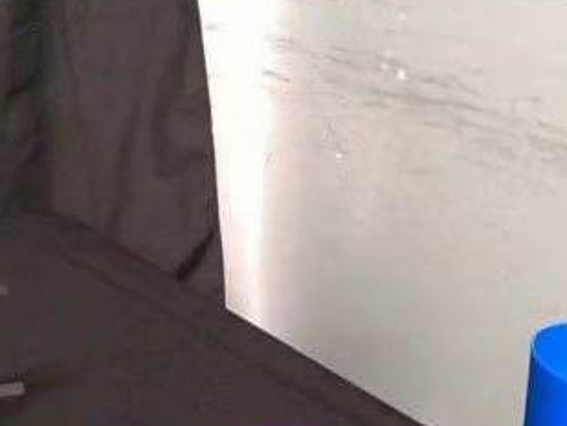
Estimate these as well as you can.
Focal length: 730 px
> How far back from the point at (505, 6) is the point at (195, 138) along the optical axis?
The point at (195, 138) sits 0.231 m further back.
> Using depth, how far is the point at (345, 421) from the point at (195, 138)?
Straight line: 0.519 m.
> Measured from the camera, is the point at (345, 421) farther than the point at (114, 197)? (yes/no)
no
